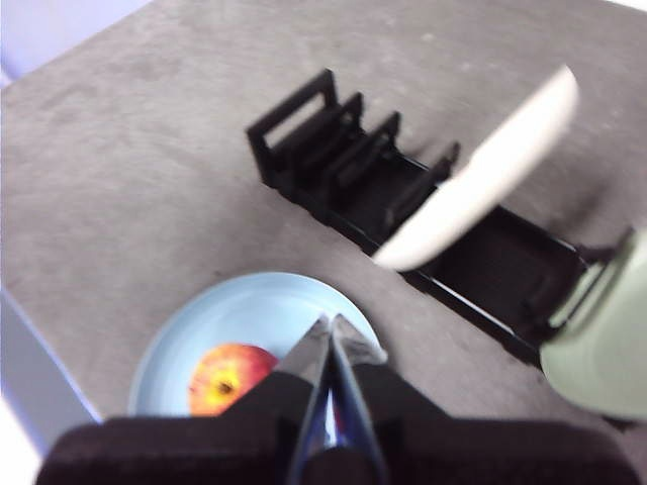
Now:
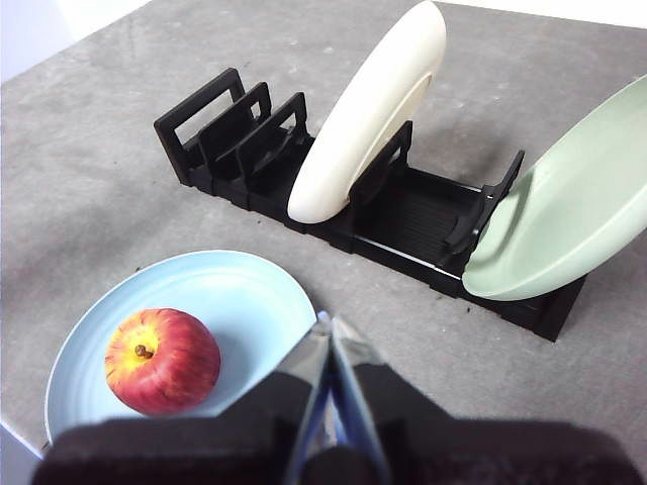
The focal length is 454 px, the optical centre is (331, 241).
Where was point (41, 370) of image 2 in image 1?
[127, 365]
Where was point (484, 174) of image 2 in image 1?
[578, 221]
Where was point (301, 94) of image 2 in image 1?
[396, 113]
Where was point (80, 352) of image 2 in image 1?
[163, 357]
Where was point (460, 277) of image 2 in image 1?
[537, 349]
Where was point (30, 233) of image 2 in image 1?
[119, 216]
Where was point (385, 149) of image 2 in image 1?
hidden
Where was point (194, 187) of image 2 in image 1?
[275, 189]
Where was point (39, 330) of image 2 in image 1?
[126, 322]
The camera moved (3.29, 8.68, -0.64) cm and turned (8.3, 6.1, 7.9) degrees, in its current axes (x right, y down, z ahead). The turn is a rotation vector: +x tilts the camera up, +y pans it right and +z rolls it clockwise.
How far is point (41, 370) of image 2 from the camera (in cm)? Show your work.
Match in image 1: (127, 365)
Lens distortion: small
Without the rotation = (127, 365) rotated by (-8.3, -6.1, -7.9) degrees = (78, 483)
Parallax in y = 483 − 370 = 113 px
Pixels from centre = 483 − 241 = 242 px
Depth = (focal length × move down − pixels from centre × move ahead) ÷ parallax = (454 × 8.68 − 242 × (-0.64)) ÷ 113 = (3940.72 − (-154.88)) ÷ 113 = 4095.6 ÷ 113 = 36.2 cm
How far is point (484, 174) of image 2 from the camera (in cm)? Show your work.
Match in image 1: (578, 221)
Lens distortion: small
Without the rotation = (578, 221) rotated by (-8.3, -6.1, -7.9) degrees = (518, 257)
Parallax in y = 257 − 174 = 83 px
Pixels from centre = 257 − 241 = 16 px
Depth = (focal length × move down − pixels from centre × move ahead) ÷ parallax = (454 × 8.68 − 16 × (-0.64)) ÷ 83 = (3940.72 − (-10.24)) ÷ 83 = 3950.96 ÷ 83 = 47.6 cm
